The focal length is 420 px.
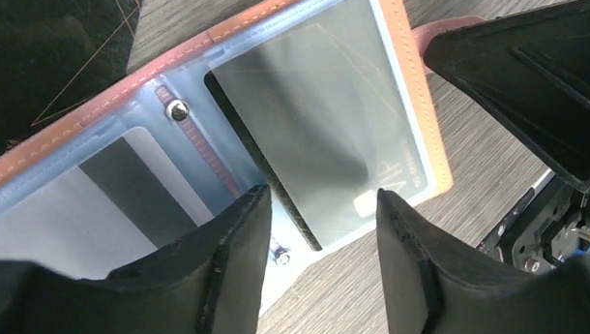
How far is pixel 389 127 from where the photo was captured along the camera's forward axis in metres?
0.15

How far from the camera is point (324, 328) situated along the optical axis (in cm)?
20.6

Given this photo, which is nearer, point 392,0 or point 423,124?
point 392,0

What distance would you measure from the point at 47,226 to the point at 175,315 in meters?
0.07

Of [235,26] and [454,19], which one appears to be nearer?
[235,26]

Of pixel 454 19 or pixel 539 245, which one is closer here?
pixel 454 19

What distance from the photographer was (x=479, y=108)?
0.21m

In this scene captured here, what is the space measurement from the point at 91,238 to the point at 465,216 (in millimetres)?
196

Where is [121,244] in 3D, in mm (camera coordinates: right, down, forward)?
(-49, 22, 124)

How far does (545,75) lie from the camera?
133 millimetres

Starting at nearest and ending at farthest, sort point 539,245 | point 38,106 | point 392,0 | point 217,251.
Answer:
point 217,251 → point 38,106 → point 392,0 → point 539,245

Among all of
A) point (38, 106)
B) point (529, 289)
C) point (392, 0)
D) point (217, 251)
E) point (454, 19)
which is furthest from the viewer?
point (454, 19)

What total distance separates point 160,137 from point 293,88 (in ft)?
0.14

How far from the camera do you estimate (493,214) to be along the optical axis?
10.06 inches

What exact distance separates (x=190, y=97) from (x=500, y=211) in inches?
8.57

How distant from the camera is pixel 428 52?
16.3 centimetres

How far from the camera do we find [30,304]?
0.04 meters

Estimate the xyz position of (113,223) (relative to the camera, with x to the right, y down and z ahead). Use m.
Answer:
(-0.050, 0.015, 0.121)

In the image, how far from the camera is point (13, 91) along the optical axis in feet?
0.35

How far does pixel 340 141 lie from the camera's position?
14.7cm

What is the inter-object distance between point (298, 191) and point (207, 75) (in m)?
0.05

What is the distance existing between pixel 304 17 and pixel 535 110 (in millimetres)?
87

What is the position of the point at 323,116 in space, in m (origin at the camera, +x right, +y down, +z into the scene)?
(0.010, -0.017, 0.141)
